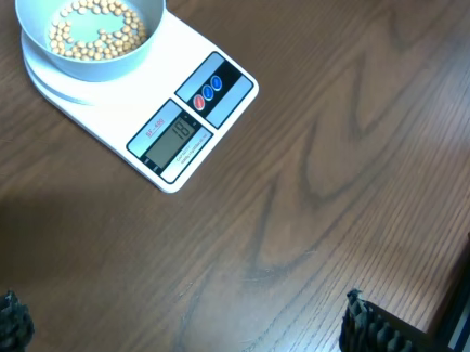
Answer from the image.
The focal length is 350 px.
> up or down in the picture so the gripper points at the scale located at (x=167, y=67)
up
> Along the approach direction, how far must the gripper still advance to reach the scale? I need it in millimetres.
296
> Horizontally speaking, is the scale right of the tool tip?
Nope.
